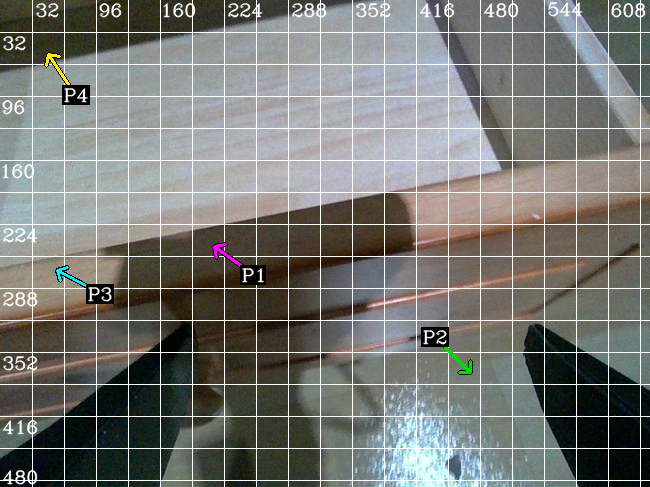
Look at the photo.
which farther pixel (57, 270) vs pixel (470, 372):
Pixel (470, 372)
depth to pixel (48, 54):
281 millimetres
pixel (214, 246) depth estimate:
85 millimetres
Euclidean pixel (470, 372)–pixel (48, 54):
567 millimetres
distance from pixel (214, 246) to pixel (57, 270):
34 millimetres
